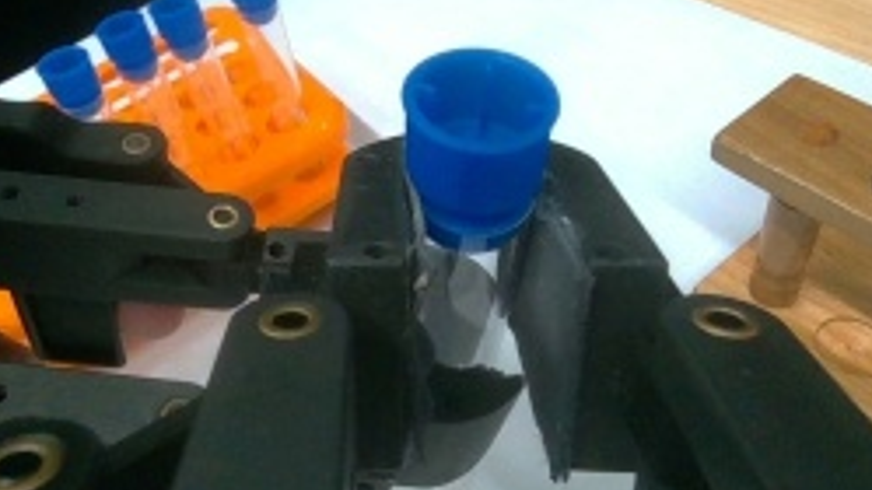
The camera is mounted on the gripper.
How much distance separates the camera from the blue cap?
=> 2.6 in
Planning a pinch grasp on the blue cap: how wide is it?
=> 0.5 in
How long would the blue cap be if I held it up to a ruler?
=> 0.8 in
